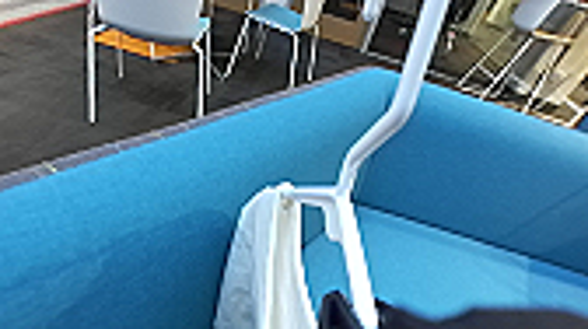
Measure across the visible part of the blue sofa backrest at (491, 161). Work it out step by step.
Actual span ≈ 34.0 cm
Opposite edges: (469, 237), (508, 109)
Apparent span = sqrt((508 - 469)^2 + (237 - 109)^2) = 134 px
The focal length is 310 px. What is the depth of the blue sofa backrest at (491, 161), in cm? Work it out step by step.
Distance from the camera = focal length * actual span / apparent span = 310 * 34.0 / 134 = 78.7 cm
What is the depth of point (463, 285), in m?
0.724
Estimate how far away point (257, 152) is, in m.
0.446
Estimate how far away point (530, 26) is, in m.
2.638
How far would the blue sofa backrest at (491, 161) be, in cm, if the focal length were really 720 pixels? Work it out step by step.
Distance from the camera = focal length * actual span / apparent span = 720 * 34.0 / 134 = 182.7 cm
